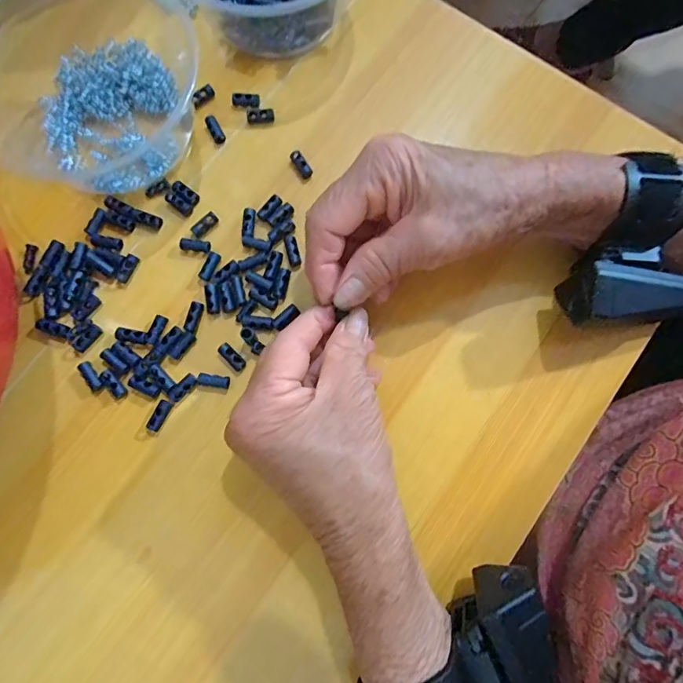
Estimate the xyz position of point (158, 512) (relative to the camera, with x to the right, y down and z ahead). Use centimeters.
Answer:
(-10.6, 9.9, 26.1)

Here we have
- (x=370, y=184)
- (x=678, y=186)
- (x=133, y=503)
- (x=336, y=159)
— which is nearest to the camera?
(x=370, y=184)

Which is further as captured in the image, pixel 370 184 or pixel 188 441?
pixel 188 441

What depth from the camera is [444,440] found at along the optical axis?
268 mm

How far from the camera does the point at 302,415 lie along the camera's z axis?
20.2 cm

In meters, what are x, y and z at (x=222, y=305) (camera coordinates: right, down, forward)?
(-0.074, -0.022, 0.280)

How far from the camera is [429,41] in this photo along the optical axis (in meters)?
0.33

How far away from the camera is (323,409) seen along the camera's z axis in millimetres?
205

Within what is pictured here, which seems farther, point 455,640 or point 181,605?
point 181,605

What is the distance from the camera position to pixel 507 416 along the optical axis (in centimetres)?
27.4

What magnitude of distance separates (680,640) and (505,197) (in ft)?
0.70

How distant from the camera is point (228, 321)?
0.28 metres

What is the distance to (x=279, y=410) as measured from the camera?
0.20 meters

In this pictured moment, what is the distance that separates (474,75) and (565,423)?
25.5cm

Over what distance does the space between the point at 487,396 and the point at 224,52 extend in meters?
0.29

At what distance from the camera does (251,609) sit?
25.0cm

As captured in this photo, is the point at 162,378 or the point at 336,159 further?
the point at 336,159

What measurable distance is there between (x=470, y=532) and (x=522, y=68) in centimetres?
31.9

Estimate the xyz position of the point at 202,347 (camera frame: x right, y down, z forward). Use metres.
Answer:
(-0.086, 0.004, 0.277)

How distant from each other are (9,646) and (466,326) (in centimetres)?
31.6

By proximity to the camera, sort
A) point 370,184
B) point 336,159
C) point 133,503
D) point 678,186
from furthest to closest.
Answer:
point 336,159
point 133,503
point 678,186
point 370,184

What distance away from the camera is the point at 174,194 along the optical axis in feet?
0.96

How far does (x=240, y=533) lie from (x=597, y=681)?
193 mm
